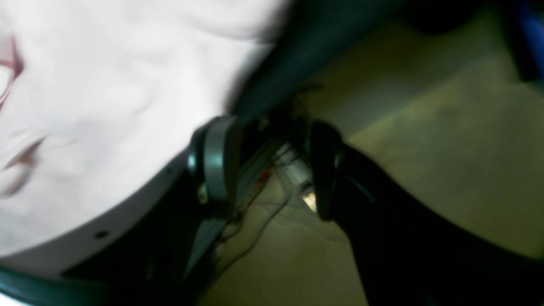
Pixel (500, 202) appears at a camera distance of 75.4 centimetres.
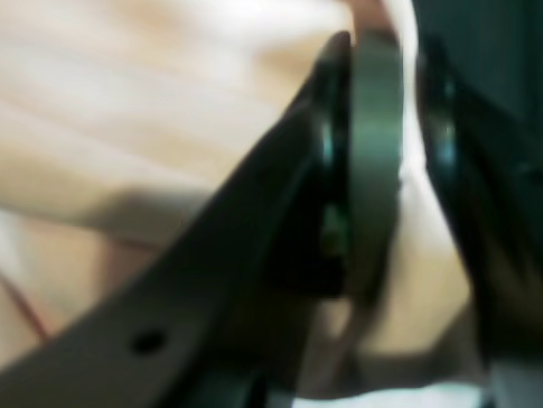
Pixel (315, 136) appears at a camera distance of 9.3 centimetres.
